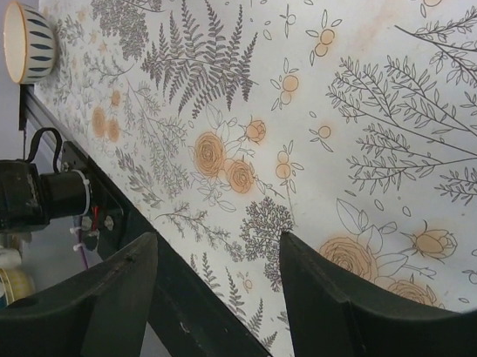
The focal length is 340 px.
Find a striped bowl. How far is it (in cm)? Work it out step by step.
Location: (29, 41)
Edge pixels: (27, 6), (32, 83)
Apparent span = sqrt((32 - 27)^2 + (83 - 6)^2) = 77 px
Real span ≈ 10.3 cm
Depth = focal length * real span / apparent span = 340 * 10.3 / 77 = 45.5 cm
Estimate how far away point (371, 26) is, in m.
0.19
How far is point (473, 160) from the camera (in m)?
0.17
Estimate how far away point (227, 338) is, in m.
0.32
